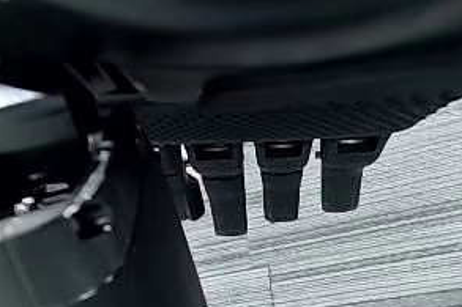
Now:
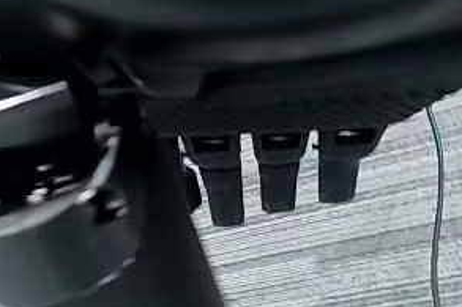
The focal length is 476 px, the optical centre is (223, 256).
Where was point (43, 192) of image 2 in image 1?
on the gripper
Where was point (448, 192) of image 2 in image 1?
out of view
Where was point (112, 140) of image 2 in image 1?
on the gripper
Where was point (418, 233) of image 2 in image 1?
out of view
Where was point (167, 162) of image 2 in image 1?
on the gripper
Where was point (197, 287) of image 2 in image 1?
on the gripper
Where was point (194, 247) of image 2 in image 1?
on the gripper
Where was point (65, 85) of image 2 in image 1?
on the gripper
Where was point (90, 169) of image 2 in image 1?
on the gripper
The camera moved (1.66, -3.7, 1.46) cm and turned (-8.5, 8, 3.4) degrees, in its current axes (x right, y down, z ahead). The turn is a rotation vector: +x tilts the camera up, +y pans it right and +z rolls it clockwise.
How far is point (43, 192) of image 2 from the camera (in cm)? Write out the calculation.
Same point in image 1: it moves with the camera, so can't triangulate
Depth by eye ≈ 5.8 cm
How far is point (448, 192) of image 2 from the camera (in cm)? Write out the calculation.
Same point in image 1: out of view, so can't triangulate
Depth by eye ≈ 56.1 cm
